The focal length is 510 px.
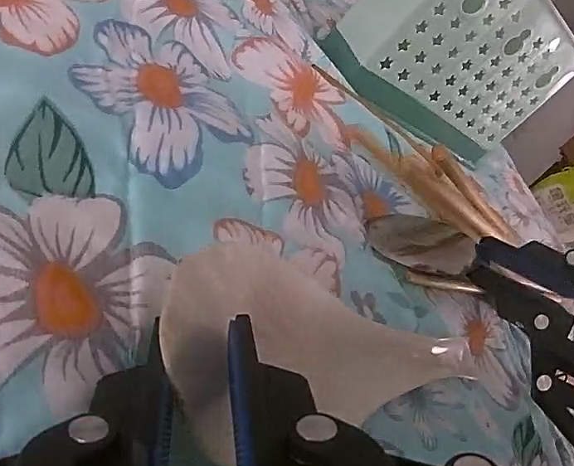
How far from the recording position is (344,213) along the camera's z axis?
0.668 ft

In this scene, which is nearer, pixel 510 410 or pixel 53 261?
pixel 53 261

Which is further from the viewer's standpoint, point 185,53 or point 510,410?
point 510,410

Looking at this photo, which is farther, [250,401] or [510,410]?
[510,410]

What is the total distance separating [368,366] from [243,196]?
0.07m

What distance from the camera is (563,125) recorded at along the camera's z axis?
2.11 metres

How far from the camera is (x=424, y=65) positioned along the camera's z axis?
1.022 ft

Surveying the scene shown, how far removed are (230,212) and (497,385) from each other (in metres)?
0.15

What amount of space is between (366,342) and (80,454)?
0.361ft

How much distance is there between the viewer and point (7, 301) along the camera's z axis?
93 mm

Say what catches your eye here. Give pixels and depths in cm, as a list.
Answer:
- translucent white rice paddle (283, 328): 13.9 cm
- floral tablecloth (34, 96): 12.6 cm

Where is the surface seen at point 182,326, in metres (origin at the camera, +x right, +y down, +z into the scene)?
(-0.023, 0.021, 0.114)

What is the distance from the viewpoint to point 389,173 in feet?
0.85

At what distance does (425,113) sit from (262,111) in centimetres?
18.7

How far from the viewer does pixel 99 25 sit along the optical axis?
15.7 centimetres

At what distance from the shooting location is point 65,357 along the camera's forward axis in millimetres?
95

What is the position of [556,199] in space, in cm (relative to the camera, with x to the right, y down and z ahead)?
(93.1, -10.2, 157.0)

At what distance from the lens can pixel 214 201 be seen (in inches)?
6.05
